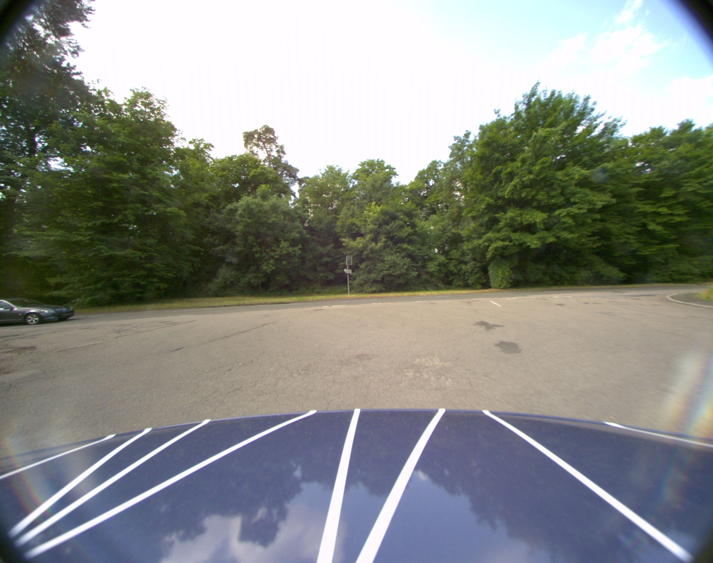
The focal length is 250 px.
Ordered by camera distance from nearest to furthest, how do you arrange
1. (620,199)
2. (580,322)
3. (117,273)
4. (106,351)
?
(106,351), (580,322), (117,273), (620,199)

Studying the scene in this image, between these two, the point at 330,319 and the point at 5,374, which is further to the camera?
the point at 330,319

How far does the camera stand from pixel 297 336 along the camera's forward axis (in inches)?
309

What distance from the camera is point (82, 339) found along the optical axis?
9.60 m

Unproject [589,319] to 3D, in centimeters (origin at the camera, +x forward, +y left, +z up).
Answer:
(883, -817, -124)

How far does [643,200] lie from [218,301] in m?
47.5

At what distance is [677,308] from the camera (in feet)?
37.0

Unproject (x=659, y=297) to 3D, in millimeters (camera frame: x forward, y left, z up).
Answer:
(16698, -20094, -864)

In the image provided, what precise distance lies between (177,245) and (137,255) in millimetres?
4782

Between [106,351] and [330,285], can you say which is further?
[330,285]

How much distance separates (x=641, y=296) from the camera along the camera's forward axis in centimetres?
1709

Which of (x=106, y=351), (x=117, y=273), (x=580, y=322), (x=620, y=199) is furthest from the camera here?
(x=620, y=199)

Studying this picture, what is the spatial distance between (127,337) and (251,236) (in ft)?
59.6

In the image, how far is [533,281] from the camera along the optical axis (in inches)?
1090

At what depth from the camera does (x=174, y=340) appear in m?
8.36

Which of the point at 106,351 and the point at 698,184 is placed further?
the point at 698,184

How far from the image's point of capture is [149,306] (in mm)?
19829

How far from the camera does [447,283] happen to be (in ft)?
115

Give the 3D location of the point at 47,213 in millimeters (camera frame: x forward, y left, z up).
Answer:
(20259, 25138, 5699)

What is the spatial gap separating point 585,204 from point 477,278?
11186 mm

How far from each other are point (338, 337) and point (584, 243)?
3025 cm

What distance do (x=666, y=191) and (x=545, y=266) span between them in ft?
39.9

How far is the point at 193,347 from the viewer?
23.7 ft
